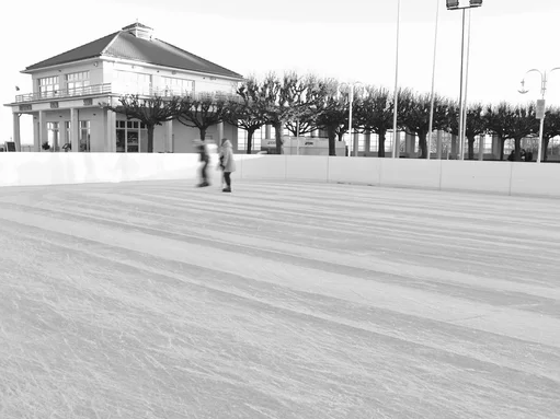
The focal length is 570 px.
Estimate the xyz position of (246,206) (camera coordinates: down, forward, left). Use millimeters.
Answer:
(-81, 14039, 833)

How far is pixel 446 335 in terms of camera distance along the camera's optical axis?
4.48 meters

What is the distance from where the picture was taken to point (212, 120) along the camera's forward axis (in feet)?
158

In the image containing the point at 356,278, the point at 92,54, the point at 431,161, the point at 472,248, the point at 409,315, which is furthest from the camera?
the point at 92,54

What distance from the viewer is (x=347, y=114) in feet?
170

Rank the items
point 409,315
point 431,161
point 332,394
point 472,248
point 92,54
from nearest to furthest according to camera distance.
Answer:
point 332,394, point 409,315, point 472,248, point 431,161, point 92,54

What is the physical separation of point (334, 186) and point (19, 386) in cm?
2041

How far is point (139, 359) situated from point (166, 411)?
0.81m

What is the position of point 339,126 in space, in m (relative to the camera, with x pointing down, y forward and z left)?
(-7.64, 52.83, -5.42)

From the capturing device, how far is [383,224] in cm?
1114

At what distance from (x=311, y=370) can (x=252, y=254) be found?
399cm

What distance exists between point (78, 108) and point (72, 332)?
50.7 m

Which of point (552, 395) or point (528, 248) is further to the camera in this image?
point (528, 248)

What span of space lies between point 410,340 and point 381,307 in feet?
2.94

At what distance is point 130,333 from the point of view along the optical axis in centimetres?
431

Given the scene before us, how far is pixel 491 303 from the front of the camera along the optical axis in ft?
17.9

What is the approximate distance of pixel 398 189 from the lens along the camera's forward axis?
22.1m

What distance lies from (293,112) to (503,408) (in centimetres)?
4686

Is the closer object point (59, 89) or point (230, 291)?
point (230, 291)

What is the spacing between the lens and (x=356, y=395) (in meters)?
3.32

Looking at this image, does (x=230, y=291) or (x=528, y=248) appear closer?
(x=230, y=291)

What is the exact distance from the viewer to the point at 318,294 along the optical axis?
5.64 m

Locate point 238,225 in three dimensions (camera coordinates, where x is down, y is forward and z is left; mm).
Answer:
(299, 10446, 759)
